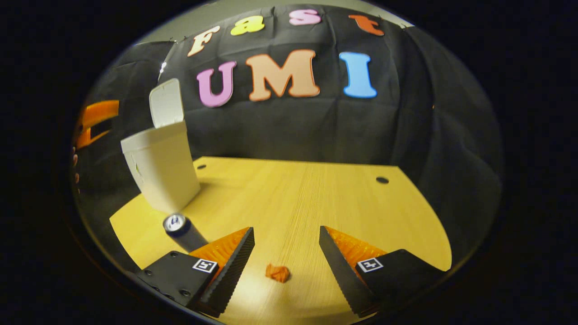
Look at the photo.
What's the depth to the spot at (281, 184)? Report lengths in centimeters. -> 46.2 cm
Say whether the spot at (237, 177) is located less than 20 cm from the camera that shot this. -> no
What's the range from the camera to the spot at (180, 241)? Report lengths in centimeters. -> 15.8 cm
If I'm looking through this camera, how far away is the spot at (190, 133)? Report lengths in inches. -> 29.6 in
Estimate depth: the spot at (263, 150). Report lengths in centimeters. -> 69.9 cm
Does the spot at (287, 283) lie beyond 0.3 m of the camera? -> no
